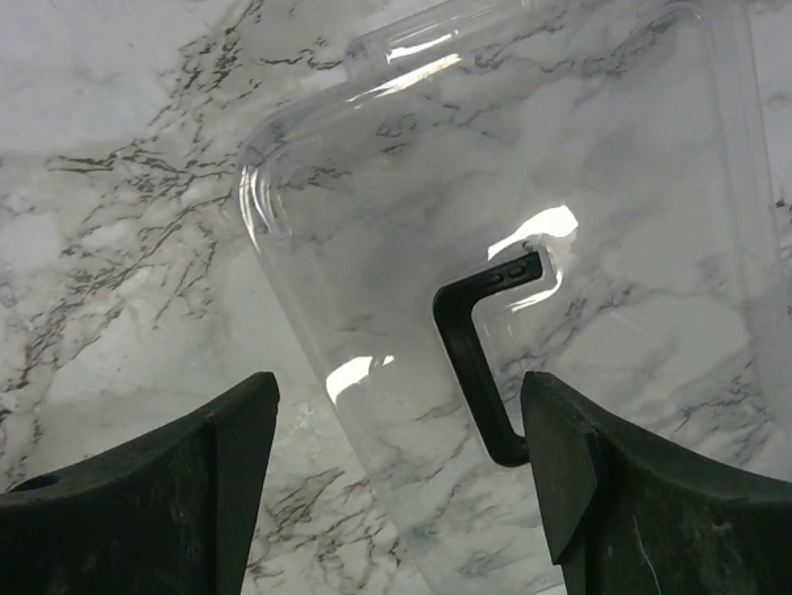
Prompt: To grab the black handle at x=454, y=302, do I steer left or right?
Response: Right

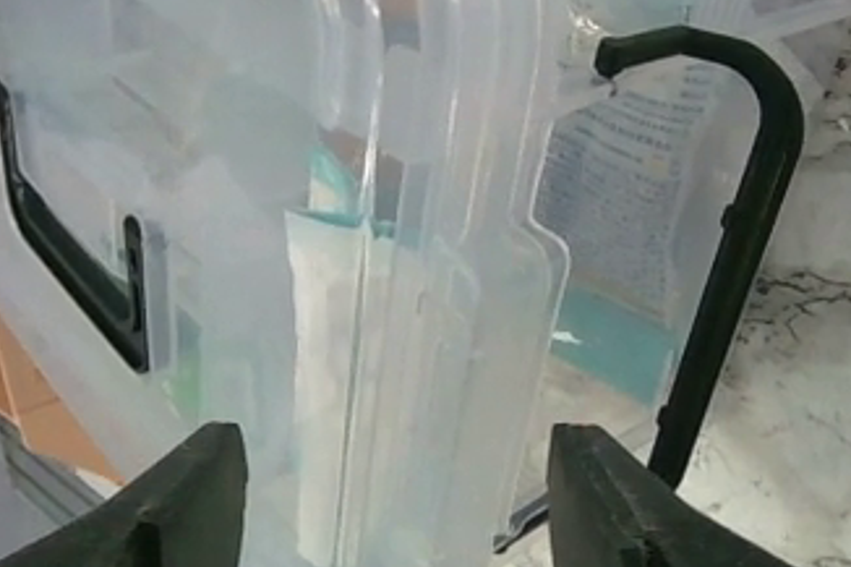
Prompt: To grab the black handle at x=110, y=301, do I steer left or right?
Response: Left

